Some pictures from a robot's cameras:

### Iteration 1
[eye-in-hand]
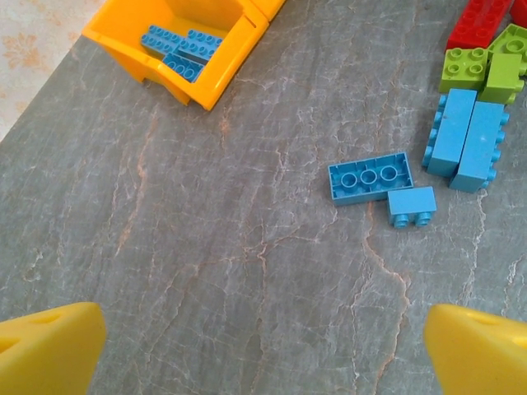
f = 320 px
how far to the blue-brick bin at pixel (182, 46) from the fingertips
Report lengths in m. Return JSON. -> {"estimate_m": 0.380}

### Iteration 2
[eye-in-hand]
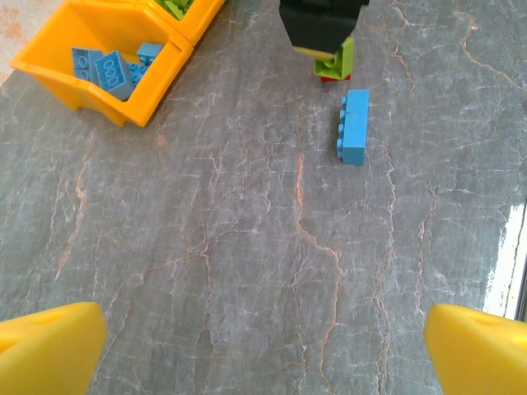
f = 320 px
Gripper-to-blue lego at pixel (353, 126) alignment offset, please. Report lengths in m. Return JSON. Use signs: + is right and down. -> {"right_m": 0.080, "down_m": -0.004}
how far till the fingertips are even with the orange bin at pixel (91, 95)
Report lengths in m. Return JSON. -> {"estimate_m": 0.279}

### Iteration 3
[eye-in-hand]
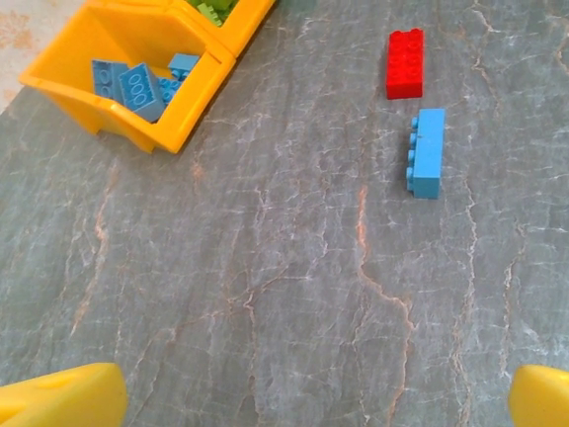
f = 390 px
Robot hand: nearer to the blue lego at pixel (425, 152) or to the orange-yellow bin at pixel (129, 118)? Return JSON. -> {"estimate": "blue lego"}
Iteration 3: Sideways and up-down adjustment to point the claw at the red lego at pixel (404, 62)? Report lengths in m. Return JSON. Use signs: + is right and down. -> {"right_m": 0.078, "down_m": -0.063}
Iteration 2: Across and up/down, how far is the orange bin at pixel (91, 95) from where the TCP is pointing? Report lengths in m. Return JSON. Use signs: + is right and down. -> {"right_m": -0.182, "down_m": -0.023}
